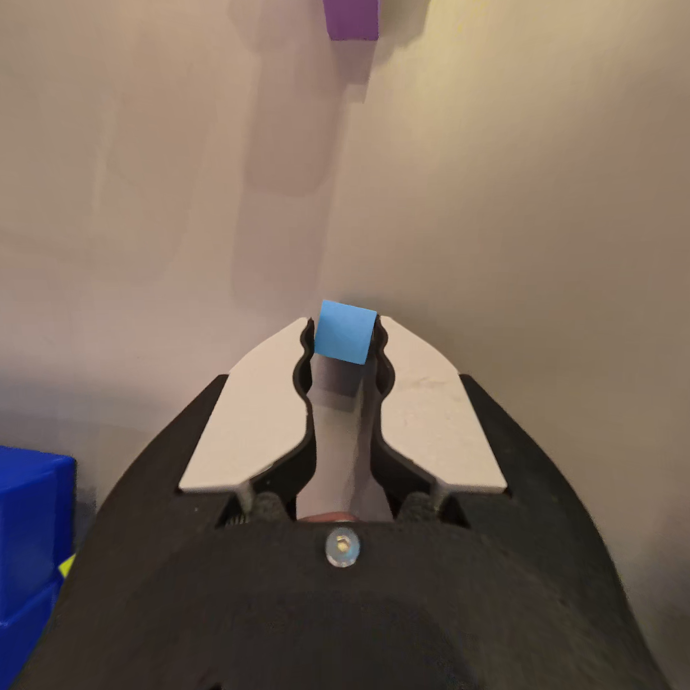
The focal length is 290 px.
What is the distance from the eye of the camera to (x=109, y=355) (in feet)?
0.559

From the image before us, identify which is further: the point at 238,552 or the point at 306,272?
the point at 306,272

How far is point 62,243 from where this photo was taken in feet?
0.554

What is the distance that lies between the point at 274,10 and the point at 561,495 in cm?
23.6

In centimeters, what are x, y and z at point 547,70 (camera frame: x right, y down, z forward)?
(9.7, -13.1, 13.8)

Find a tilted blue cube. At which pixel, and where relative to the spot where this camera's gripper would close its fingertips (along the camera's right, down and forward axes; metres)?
[344, 331], offset (0.000, 0.005, -0.013)

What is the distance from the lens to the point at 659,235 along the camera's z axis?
0.450 feet

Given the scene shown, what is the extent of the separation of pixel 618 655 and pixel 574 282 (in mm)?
146

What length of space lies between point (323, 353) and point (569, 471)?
5.50 inches

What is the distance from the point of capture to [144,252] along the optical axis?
164 millimetres

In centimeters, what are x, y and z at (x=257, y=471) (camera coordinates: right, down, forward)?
(-1.9, 2.8, 6.4)

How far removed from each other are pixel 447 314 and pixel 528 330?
4.0 centimetres

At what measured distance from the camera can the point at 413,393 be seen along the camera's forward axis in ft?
0.280

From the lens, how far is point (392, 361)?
3.85 inches

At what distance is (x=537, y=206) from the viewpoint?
0.466ft

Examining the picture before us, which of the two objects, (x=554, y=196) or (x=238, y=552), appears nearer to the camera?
(x=238, y=552)

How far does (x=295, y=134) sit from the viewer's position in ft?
0.499

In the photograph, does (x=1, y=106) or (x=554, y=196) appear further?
(x=1, y=106)
